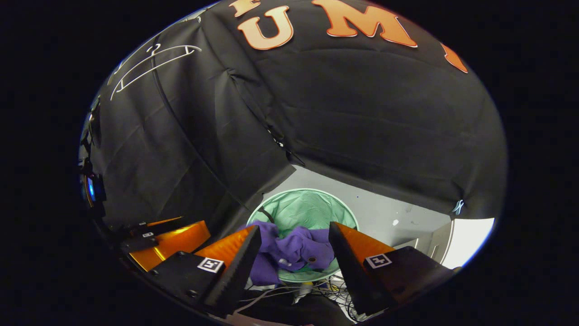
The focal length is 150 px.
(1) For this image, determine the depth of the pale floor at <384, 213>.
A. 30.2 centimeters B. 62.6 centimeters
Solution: B
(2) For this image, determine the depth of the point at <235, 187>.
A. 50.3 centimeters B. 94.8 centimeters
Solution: B
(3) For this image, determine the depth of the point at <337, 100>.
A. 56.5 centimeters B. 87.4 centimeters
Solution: A
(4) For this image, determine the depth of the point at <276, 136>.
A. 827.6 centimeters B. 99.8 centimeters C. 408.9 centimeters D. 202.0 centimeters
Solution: B
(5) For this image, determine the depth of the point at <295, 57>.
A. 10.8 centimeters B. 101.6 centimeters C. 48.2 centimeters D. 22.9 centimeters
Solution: C
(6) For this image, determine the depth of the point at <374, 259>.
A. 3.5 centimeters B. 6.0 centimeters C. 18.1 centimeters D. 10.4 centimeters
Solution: B
